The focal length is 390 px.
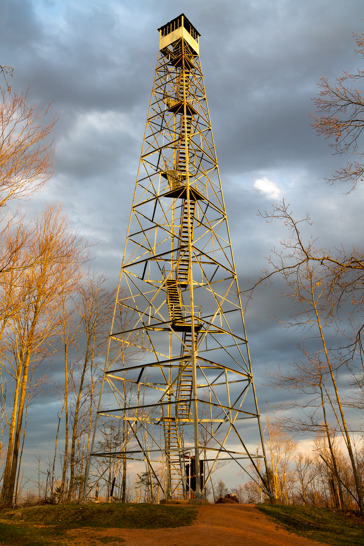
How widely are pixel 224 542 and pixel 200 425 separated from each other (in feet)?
63.7

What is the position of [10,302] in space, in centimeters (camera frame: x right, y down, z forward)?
(-489, 83, 1112)

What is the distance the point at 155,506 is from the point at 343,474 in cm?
3033

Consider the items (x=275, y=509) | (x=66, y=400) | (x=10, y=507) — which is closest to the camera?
(x=275, y=509)

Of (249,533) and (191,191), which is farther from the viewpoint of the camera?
(191,191)

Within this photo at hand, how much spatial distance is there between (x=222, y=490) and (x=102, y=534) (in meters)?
49.0

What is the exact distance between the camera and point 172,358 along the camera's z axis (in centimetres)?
1620

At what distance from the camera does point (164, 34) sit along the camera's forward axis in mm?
22188

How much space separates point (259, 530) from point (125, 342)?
767 cm

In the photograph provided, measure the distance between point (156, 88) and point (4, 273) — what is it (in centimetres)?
1409

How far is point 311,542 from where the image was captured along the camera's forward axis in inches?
383

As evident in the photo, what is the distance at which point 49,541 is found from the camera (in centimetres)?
944

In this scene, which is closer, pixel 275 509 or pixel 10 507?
pixel 275 509

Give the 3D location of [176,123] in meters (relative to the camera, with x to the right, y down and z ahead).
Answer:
(-0.29, -7.89, 20.62)

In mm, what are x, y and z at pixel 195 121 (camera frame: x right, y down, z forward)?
(689, -7435, 19219)

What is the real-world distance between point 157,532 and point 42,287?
1177 cm

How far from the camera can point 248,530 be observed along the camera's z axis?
9.72 metres

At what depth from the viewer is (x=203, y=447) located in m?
10.5

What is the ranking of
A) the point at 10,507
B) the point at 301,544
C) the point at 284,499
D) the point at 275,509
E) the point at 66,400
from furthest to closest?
the point at 284,499 > the point at 66,400 > the point at 10,507 > the point at 275,509 > the point at 301,544

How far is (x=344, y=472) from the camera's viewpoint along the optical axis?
30219mm

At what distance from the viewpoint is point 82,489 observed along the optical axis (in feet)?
71.4

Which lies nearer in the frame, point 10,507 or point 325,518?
point 325,518

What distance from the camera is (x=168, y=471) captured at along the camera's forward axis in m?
15.3
